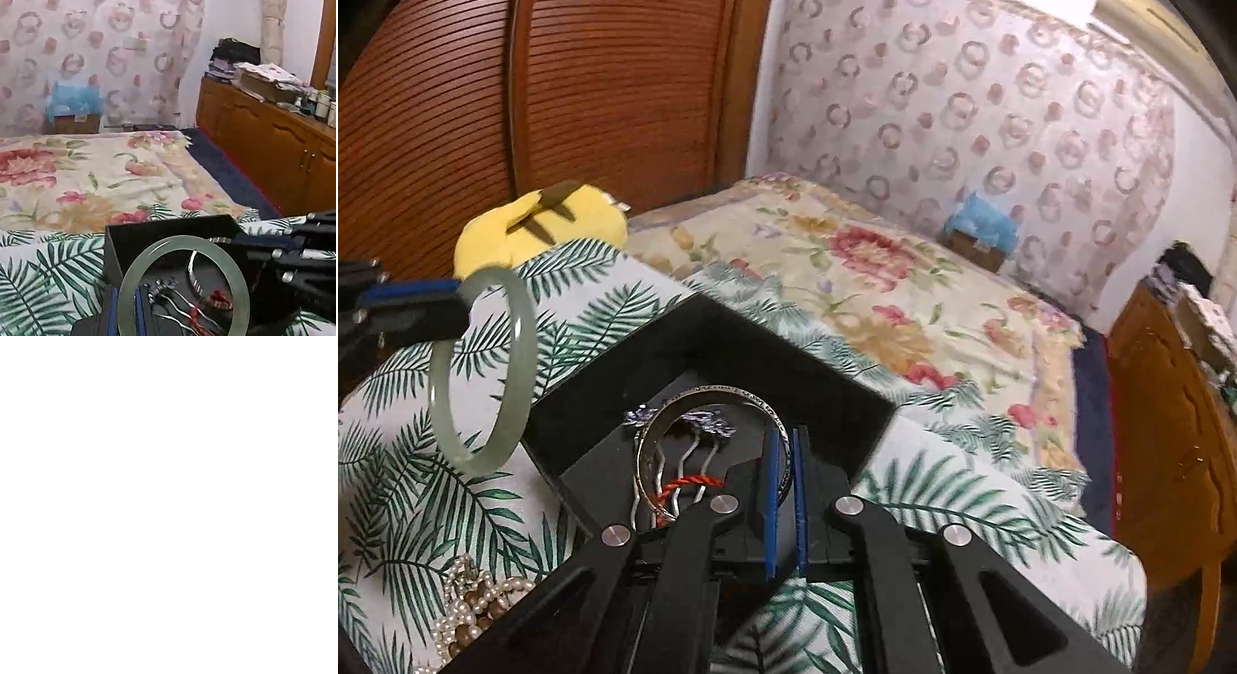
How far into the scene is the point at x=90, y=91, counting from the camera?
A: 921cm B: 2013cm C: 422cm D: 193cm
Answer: D: 193cm
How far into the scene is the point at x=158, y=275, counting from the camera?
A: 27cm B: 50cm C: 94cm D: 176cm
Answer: A: 27cm
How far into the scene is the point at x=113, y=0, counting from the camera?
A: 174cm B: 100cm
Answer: A: 174cm
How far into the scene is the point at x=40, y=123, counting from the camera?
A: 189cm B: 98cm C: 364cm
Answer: A: 189cm
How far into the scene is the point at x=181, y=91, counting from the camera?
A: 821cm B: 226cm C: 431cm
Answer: B: 226cm
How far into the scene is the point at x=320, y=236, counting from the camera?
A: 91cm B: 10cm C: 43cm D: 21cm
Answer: D: 21cm
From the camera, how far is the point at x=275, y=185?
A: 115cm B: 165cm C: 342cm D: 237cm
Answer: B: 165cm
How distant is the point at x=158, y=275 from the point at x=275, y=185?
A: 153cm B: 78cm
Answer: A: 153cm
